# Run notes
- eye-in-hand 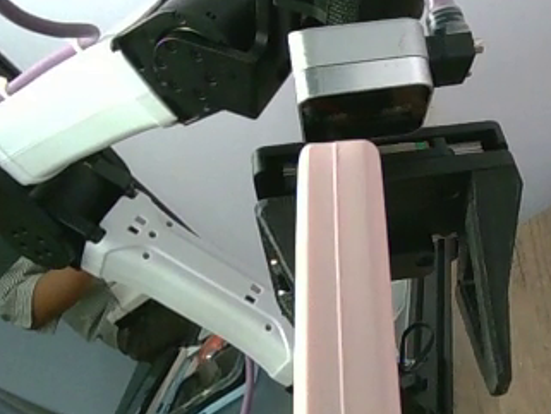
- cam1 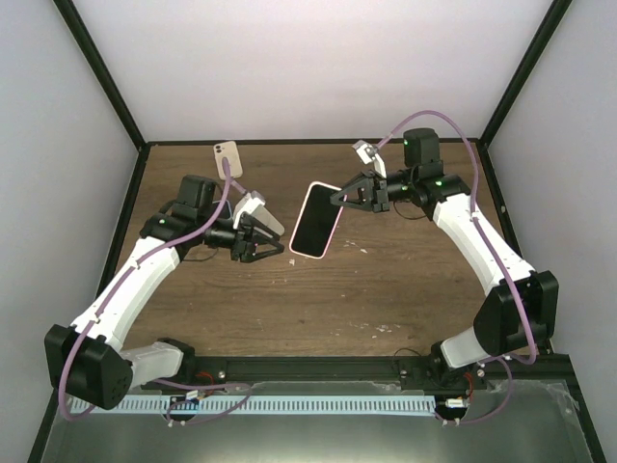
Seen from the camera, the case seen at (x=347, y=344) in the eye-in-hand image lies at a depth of 8.2 centimetres.
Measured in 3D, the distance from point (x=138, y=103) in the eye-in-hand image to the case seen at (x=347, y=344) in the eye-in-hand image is 32.1 centimetres.
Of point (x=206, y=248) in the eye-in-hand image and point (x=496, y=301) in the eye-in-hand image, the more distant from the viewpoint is point (x=206, y=248) in the eye-in-hand image.
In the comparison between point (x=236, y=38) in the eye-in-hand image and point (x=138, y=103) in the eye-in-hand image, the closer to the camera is point (x=236, y=38) in the eye-in-hand image.
